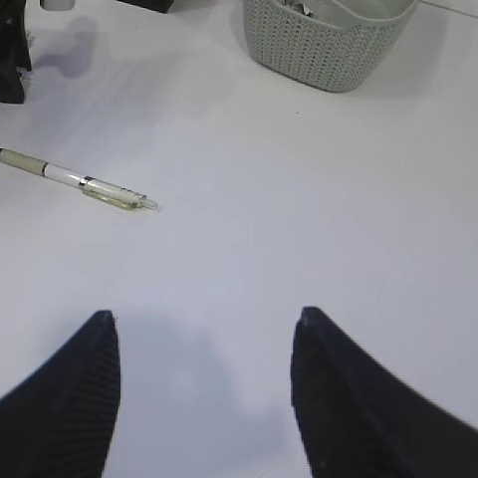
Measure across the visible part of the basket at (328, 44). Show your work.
Real span ≈ 13.4 cm
Edges: (248, 46), (391, 46)
Span in pixels = 391 - 248 = 143 px
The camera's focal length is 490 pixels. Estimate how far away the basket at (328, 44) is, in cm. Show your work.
Distance = focal length · real span / span in pixels = 490 · 13.4 / 143 = 45.9 cm
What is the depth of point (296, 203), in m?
0.41
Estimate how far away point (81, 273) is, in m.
0.35
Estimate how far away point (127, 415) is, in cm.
30.6
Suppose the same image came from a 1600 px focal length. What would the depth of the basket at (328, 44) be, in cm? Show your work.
Distance = focal length · real span / span in pixels = 1600 · 13.4 / 143 = 149.9 cm
